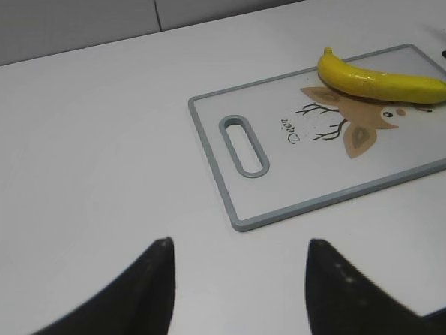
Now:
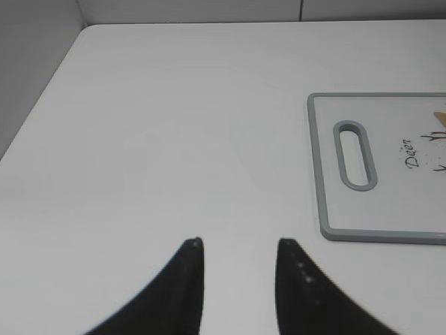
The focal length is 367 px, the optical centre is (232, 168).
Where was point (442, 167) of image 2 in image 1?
[319, 135]
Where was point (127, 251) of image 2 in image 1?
[38, 316]
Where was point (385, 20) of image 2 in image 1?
[238, 15]
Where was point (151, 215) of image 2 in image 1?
[56, 269]
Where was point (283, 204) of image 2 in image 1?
[191, 212]
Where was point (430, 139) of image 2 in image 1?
[303, 113]
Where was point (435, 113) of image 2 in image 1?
[301, 89]
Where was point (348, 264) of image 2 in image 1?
[264, 248]
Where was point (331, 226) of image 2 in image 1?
[240, 218]
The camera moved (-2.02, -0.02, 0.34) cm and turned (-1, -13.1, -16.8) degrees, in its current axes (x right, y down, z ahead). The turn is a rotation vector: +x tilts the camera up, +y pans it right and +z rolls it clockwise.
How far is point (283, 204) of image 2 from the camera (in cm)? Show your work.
Match in image 1: (191, 212)
Lens distortion: small
Without the rotation = (191, 212) rotated by (1, 13.1, 16.8) degrees = (264, 204)
Parallax in x = 264 − 283 = -19 px
Pixels from centre = 264 − 232 = 32 px
Depth = (focal length × move right − pixels from centre × move ahead) ÷ parallax = (367 × (-2.02) − 32 × 0.34) ÷ (-19) = (-741.34 − 10.88) ÷ (-19) = -752.22 ÷ (-19) = 39.6 cm
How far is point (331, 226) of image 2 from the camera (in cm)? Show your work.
Match in image 1: (240, 218)
Lens distortion: small
Without the rotation = (240, 218) rotated by (1, 13.1, 16.8) degrees = (310, 225)
Parallax in x = 310 − 331 = -21 px
Pixels from centre = 310 − 232 = 78 px
Depth = (focal length × move right − pixels from centre × move ahead) ÷ parallax = (367 × (-2.02) − 78 × 0.34) ÷ (-21) = (-741.34 − 26.52) ÷ (-21) = -767.86 ÷ (-21) = 36.6 cm
